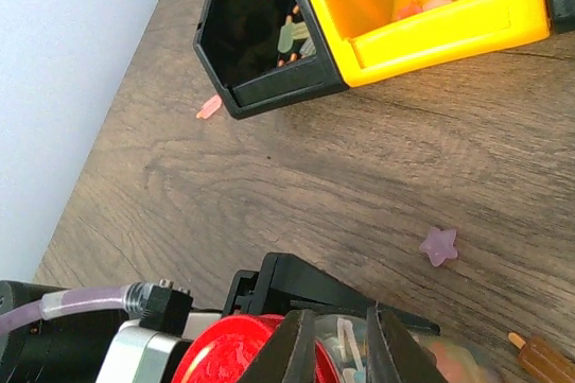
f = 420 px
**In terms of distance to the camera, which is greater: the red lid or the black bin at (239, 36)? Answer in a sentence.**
Looking at the red lid and the black bin at (239, 36), the one further back is the black bin.

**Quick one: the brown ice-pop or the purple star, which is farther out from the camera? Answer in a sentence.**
Checking the purple star against the brown ice-pop, the farther from the camera turns out to be the purple star.

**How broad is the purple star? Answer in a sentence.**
A grasp on the purple star requires a jaw opening of about 0.7in.

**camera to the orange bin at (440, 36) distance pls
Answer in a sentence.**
Looking through the camera, the orange bin at (440, 36) is about 8.7in away.

